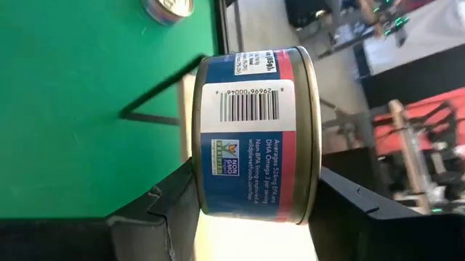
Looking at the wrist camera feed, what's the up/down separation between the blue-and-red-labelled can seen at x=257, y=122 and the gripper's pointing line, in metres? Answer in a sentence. In the gripper frame, the vertical correction needed to align with the blue-and-red-labelled can seen at x=257, y=122 is 0.029 metres up.
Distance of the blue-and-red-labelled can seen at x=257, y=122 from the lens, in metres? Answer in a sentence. By my estimate, the blue-and-red-labelled can seen at x=257, y=122 is 0.081 metres from the camera.
